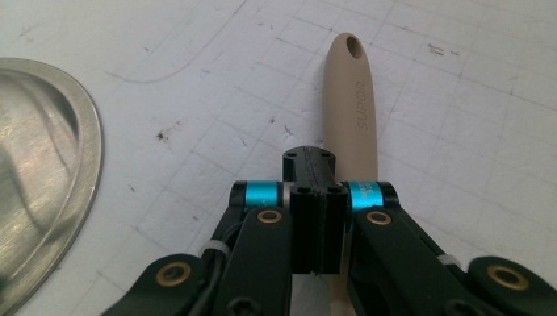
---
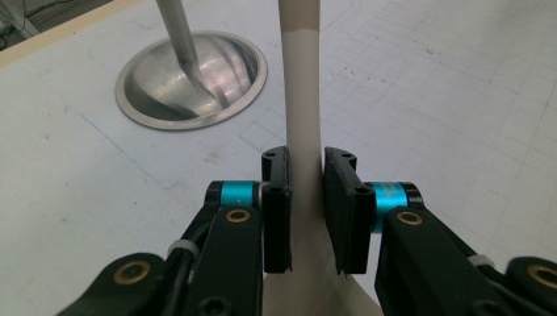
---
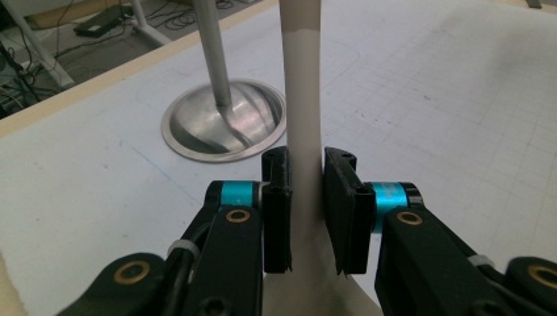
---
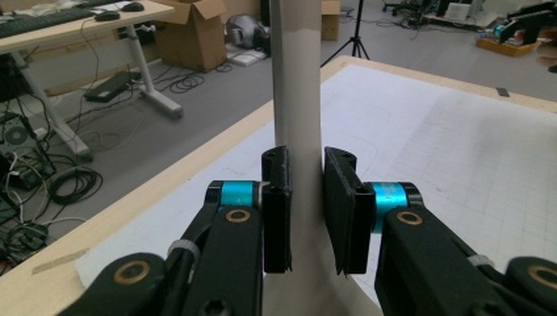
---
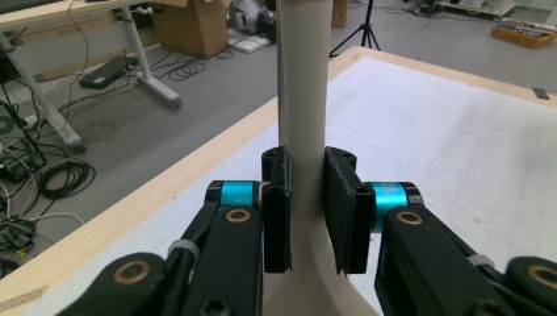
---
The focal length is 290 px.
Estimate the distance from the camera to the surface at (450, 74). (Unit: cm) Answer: About 68.1 cm
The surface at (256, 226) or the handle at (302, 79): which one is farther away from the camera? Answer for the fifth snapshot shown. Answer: The handle at (302, 79)
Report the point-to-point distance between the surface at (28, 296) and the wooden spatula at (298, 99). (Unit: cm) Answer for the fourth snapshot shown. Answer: About 43.1 cm
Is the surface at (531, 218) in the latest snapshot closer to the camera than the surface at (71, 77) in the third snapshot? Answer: Yes
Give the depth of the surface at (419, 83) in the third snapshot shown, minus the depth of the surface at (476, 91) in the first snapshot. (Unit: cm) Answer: 23.6 cm
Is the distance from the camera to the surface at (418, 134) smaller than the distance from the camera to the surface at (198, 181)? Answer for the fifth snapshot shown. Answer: No
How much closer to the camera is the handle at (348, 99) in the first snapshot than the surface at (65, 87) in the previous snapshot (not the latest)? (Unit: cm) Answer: 201.7 cm
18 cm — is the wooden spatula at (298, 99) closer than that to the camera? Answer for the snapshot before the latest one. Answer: Yes
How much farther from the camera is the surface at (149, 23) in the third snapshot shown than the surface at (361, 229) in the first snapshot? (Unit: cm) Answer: 195.9 cm
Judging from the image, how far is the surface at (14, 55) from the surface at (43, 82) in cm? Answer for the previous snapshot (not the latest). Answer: About 16.8 cm
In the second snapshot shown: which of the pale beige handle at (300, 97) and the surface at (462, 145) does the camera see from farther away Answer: The surface at (462, 145)
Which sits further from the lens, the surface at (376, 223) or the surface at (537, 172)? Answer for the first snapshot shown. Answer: The surface at (537, 172)
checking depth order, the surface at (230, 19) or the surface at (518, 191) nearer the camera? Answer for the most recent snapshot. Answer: The surface at (518, 191)
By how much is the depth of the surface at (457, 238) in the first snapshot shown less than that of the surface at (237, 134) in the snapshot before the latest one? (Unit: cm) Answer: 47.0 cm
